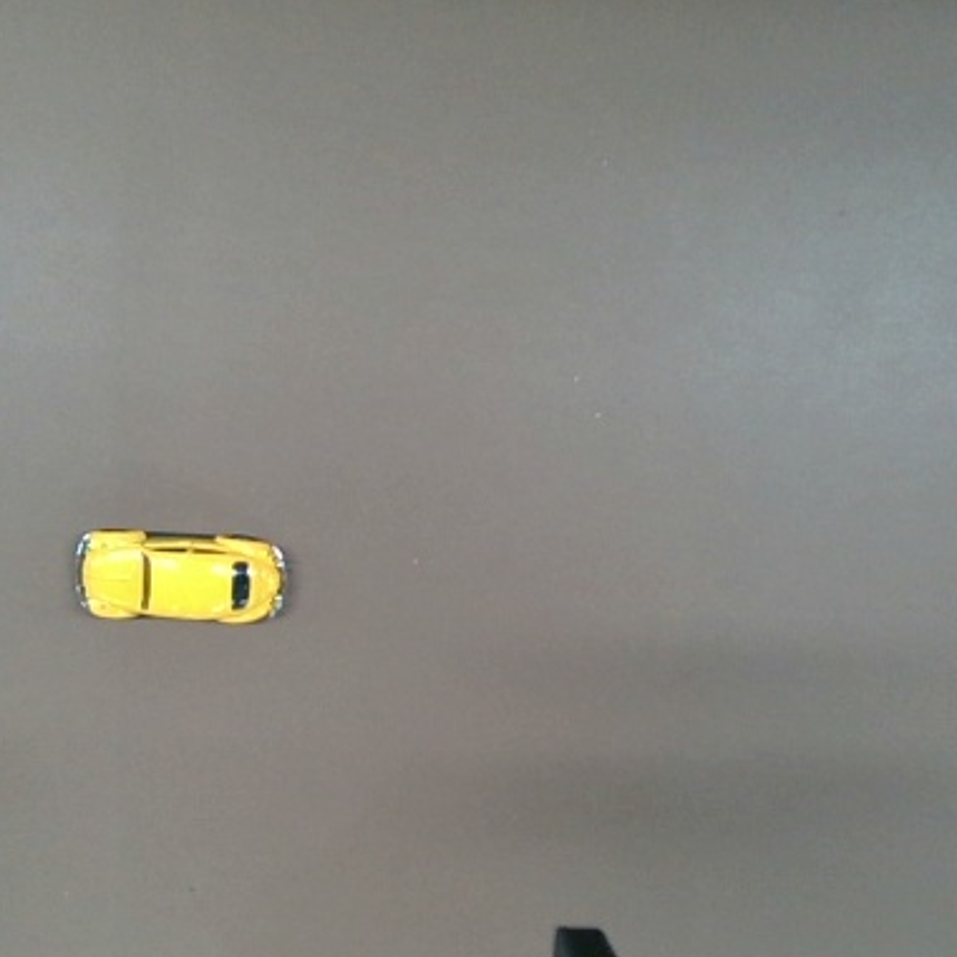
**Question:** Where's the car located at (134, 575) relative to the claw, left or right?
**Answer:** Left, judging by the image.

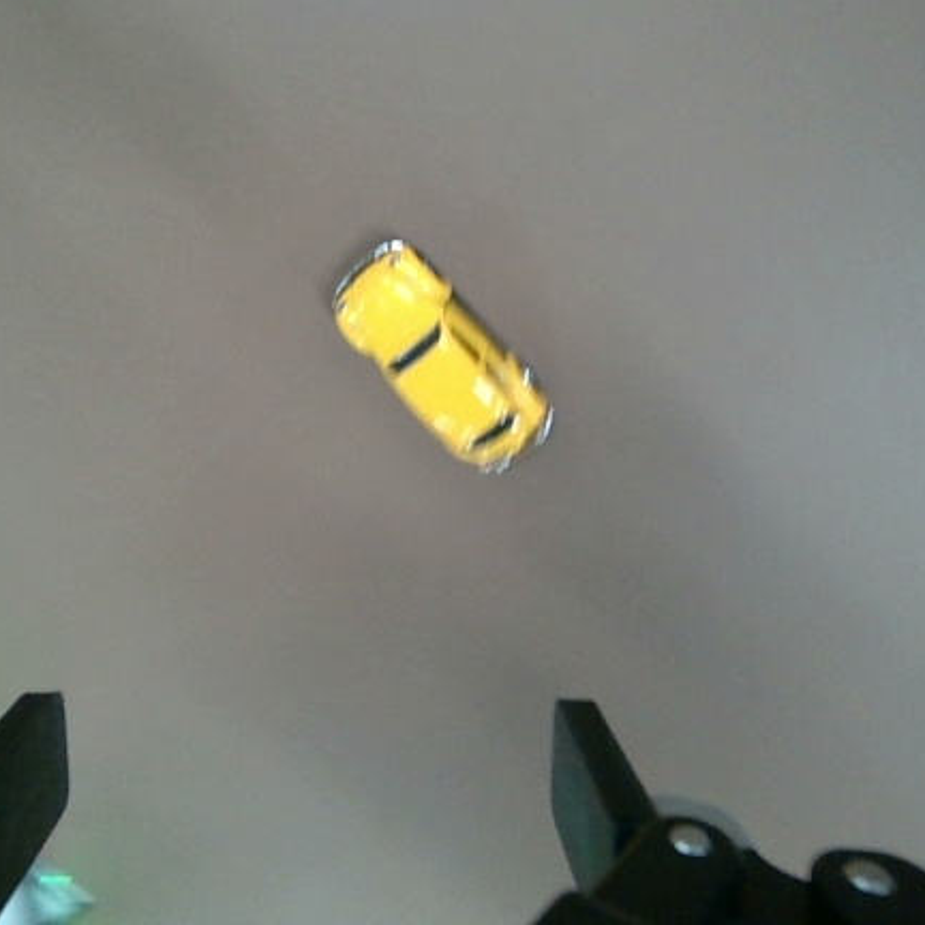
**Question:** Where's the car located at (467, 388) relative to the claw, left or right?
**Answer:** Right, judging by the image.

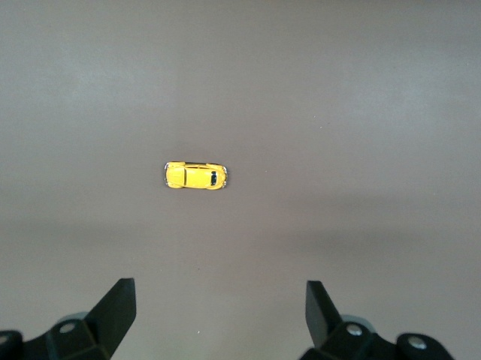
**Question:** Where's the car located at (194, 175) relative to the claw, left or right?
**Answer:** Left, judging by the image.

